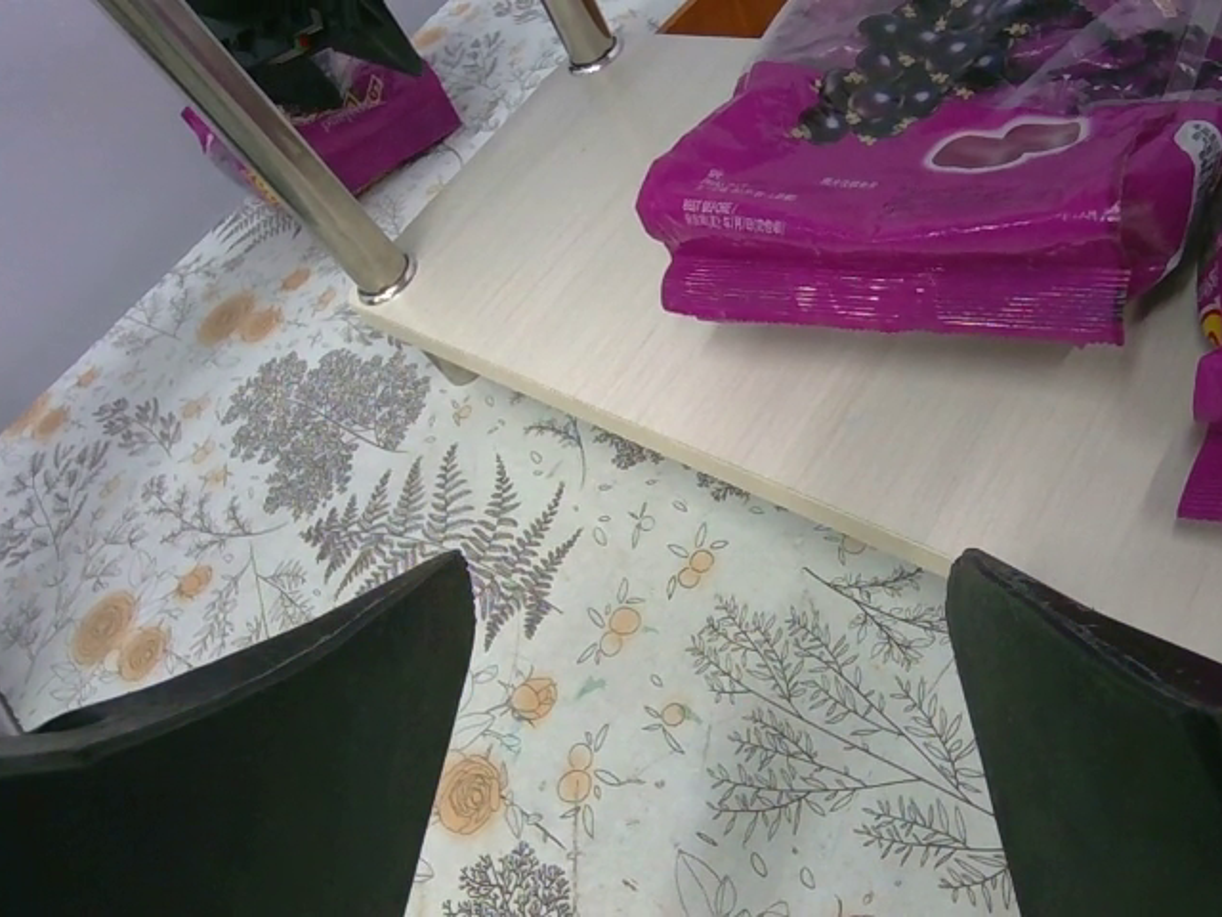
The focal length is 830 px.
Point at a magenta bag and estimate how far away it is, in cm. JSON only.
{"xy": [944, 176], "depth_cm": 20.8}
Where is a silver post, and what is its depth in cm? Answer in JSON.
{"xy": [247, 125], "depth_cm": 30.3}
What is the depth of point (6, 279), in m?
0.578
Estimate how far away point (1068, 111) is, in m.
0.209
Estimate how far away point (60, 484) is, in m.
0.503
